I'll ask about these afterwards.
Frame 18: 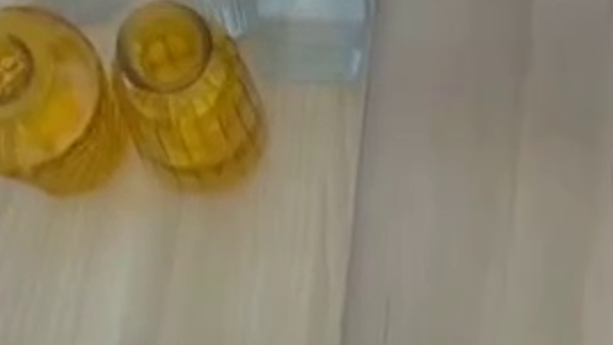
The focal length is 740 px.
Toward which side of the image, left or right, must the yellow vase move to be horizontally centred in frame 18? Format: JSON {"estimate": "right"}
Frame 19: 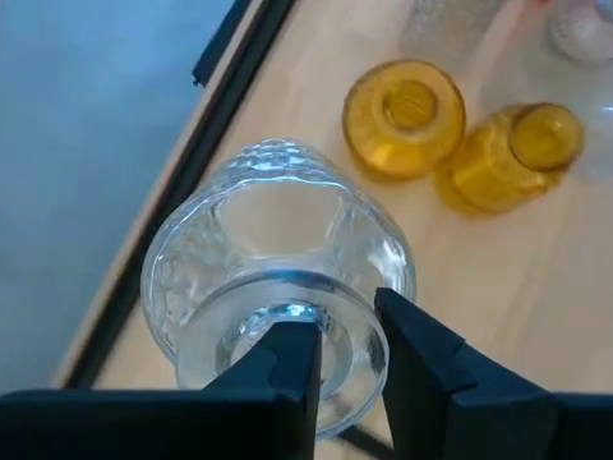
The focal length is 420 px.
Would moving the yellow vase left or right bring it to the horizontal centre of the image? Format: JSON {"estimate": "left"}
